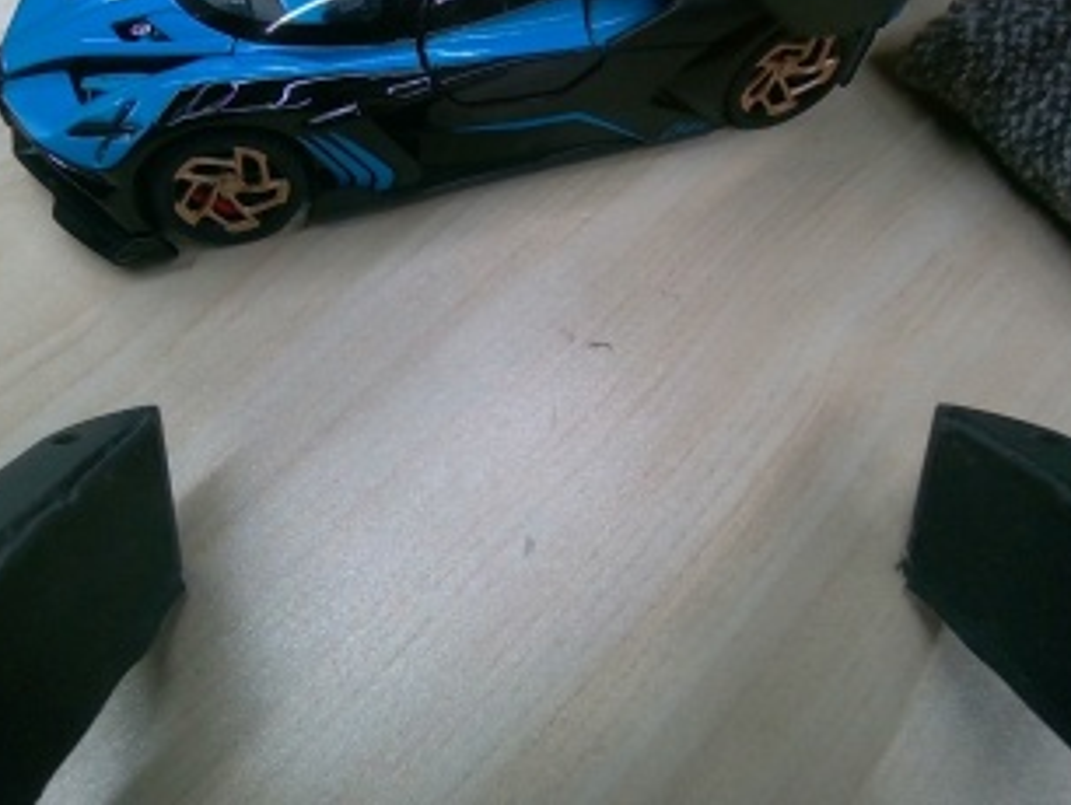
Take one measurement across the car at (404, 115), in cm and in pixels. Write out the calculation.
Real size ≈ 12.6 cm
Endpoints: (1, 115), (799, 115)
Size in pixels = 799 - 1 = 798 px
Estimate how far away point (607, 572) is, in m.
0.097
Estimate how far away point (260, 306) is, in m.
0.114
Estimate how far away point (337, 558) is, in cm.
9.8
